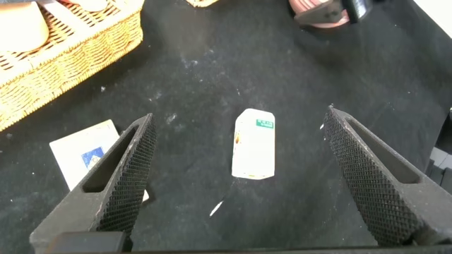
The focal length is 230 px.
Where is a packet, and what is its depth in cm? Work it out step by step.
Position in the image: (255, 144)
Edge pixels: (233, 142), (274, 145)
Size in pixels = √((274 - 233)² + (145 - 142)²) = 41 px
True size ≈ 5.1 cm
Depth = focal length · true size / size in pixels = 230 · 5.1 / 41 = 28.6 cm
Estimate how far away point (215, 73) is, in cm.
33.3
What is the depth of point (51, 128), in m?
0.247
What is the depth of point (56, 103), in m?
0.256
